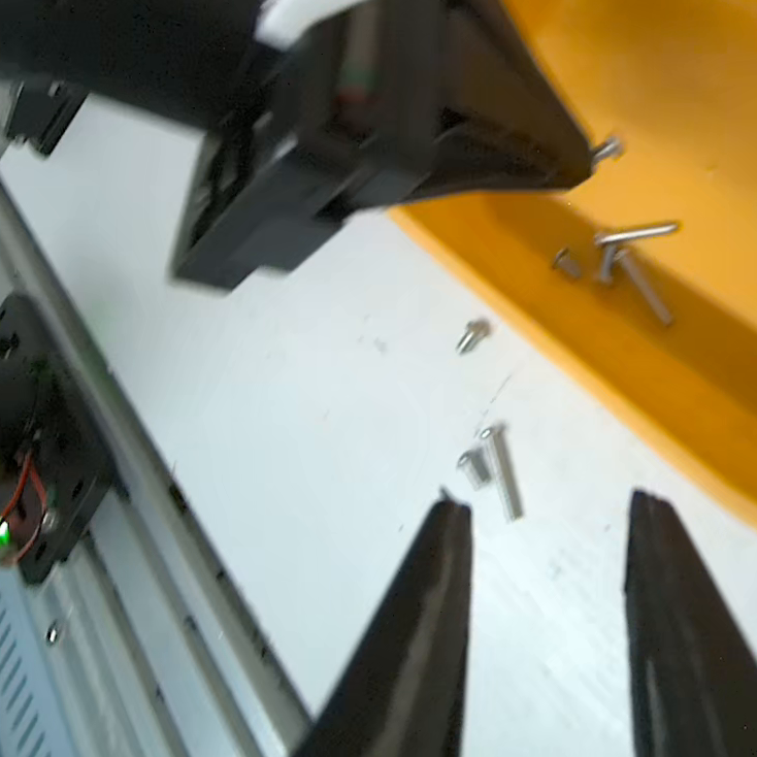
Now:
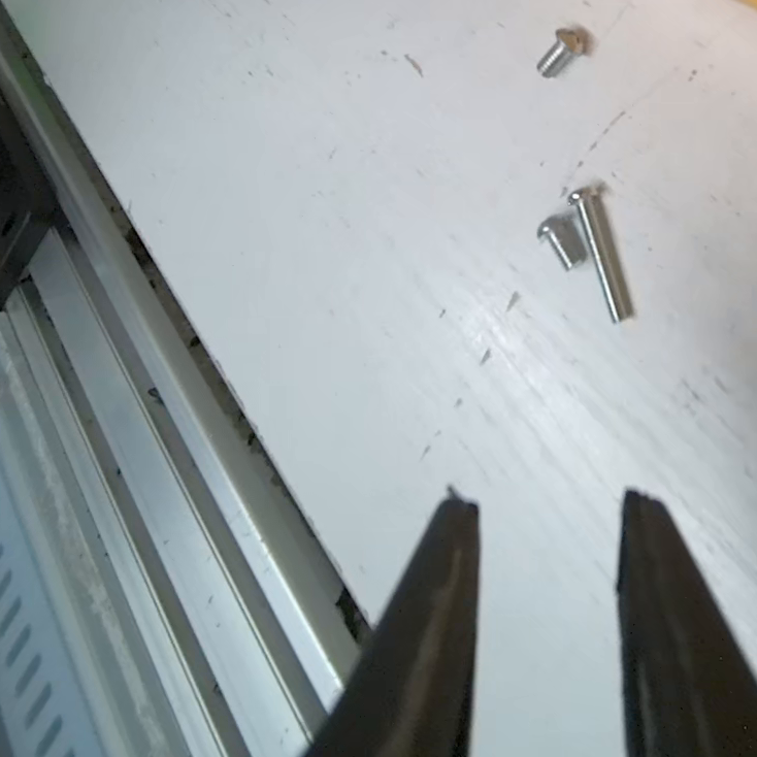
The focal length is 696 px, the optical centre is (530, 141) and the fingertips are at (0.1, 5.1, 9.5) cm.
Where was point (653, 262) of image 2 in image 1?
[533, 477]
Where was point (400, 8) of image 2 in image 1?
[371, 305]
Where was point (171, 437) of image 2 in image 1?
[204, 657]
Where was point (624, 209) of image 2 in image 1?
[516, 441]
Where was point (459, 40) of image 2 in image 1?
[409, 328]
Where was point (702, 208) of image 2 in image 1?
[558, 438]
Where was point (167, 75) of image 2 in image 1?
[206, 360]
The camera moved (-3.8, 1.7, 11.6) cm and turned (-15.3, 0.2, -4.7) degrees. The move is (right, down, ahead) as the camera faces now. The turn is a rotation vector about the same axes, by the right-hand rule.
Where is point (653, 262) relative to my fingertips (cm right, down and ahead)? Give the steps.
Match in image 1: (533, 477)
Lens distortion: small
Corrected for the turn = (533, 477) rotated by (15.3, -0.2, 4.7) degrees = (512, 269)
Shift in x = 512 − 653 = -141 px
Pixels from centre = 512 − 530 = -18 px
Depth = (focal length × move right − pixels from centre × move ahead) ÷ shift = (696 × (-3.8) − (-18) × 11.6) ÷ (-141) = (-2644.8 − (-208.8)) ÷ (-141) = -2436 ÷ (-141) = 17.3 cm
Right of the camera ≈ 3.0 cm
Down from the camera ≈ 2.8 cm
From the fingertips = (right, down, depth) − fingertips = (3.0, 2.8, 17.3) − (0.1, 5.1, 9.5) = (2.9, -2.3, 7.8) cm
Between the fingers? no
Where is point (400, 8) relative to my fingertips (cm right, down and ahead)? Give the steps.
Match in image 1: (371, 305)
Lens distortion: small, but non-square pixels can throw off triangulation
Estimated depth ≈ 22.5 cm
Right of the camera ≈ -4.2 cm
Down from the camera ≈ -4.0 cm
From the fingertips = (right, down, depth) − fingertips = (-4.2, -4.0, 22.5) − (0.1, 5.1, 9.5) = (-4.3, -9.1, 13.0) cm
Between the fingers? no
